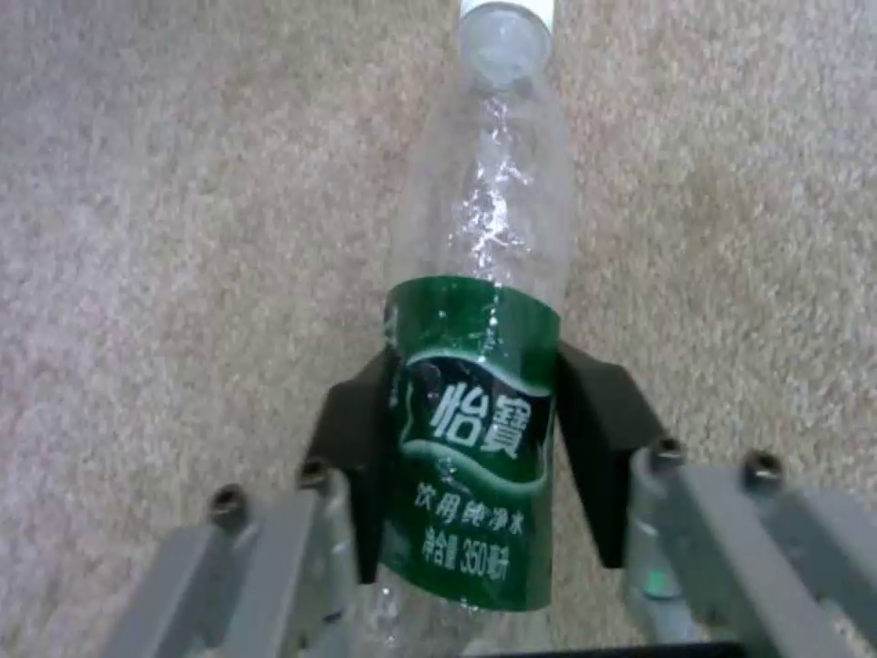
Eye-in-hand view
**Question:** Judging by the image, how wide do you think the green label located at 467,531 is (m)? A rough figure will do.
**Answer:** 0.04 m

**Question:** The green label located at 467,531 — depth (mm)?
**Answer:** 91 mm

